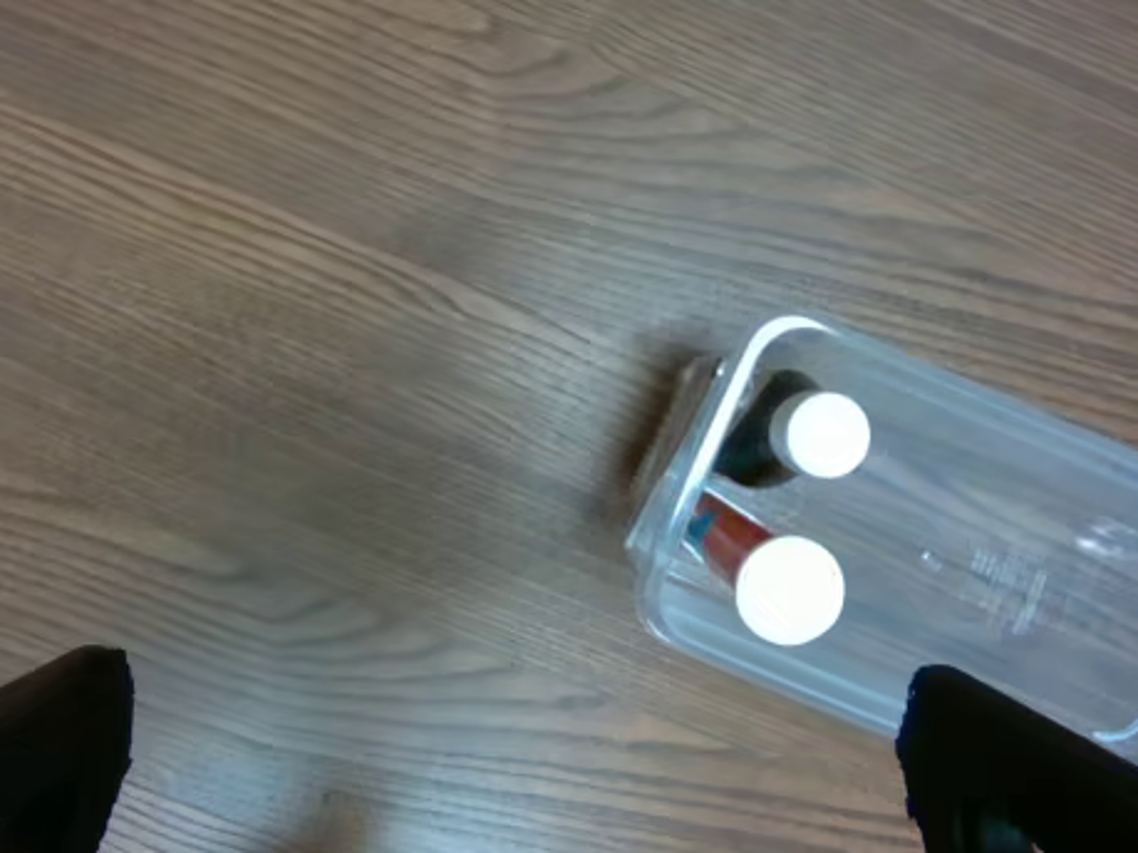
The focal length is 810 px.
Input: Where should a robot be, right or left of the white cap seen at (789, 578), to push it away from the side edge of the picture it's nearest?
Output: right
Input: A crop window starts centred on the image; to move it farther from the container seen at (1059, 569), should it slide left or right?
Output: left
